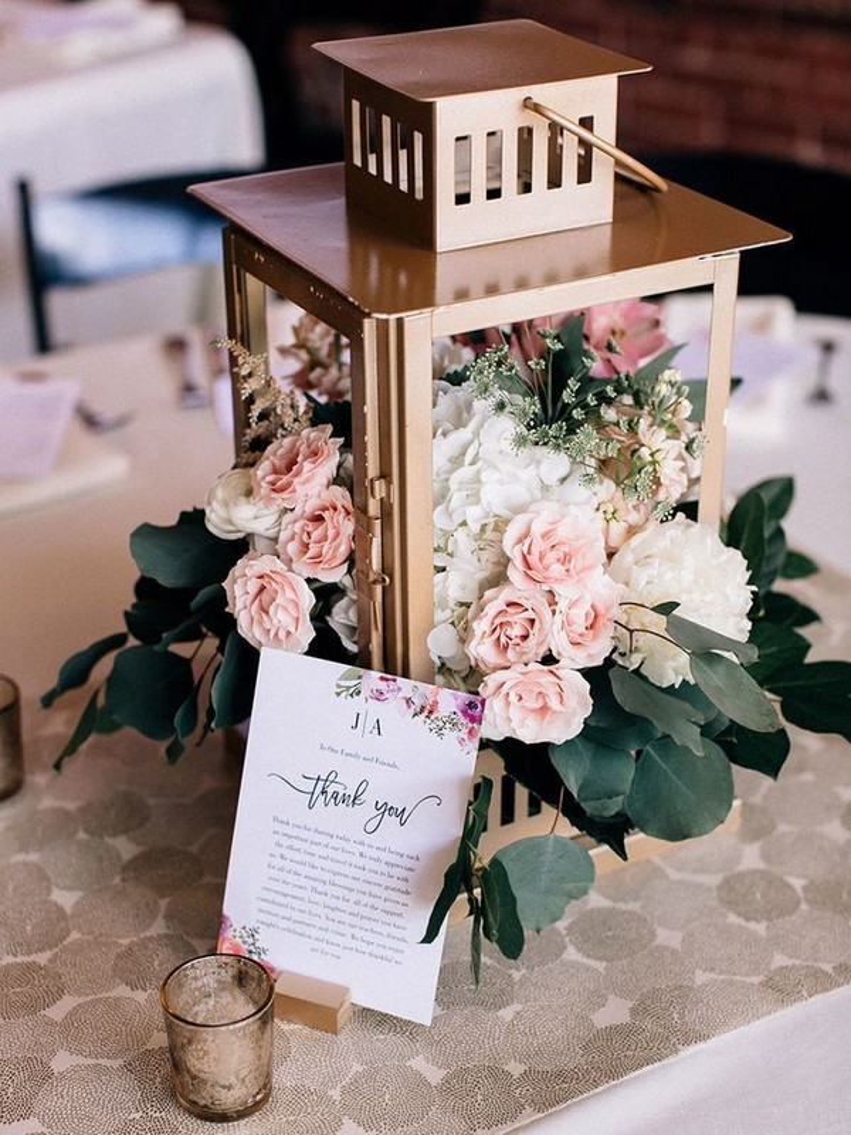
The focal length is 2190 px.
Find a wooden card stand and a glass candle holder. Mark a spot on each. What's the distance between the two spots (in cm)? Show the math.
Wooden card stand: pixel (312, 1002), depth: about 102.9 cm
Glass candle holder: pixel (220, 1034), depth: about 95.6 cm
Difference across the image: about 3.6 cm
Depth difference = 102.9 - 95.6 = 7.3 cm
Distance = sqrt(difference across the image^2 + depth difference^2) = sqrt(3.6^2 + 7.3^2) = 8.1 cm
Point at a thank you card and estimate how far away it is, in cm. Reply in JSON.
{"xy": [349, 826], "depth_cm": 103.6}
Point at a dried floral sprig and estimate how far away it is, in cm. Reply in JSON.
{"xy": [264, 403], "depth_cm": 107.9}
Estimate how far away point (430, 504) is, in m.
1.017
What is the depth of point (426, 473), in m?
1.011
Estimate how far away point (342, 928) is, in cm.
103.8
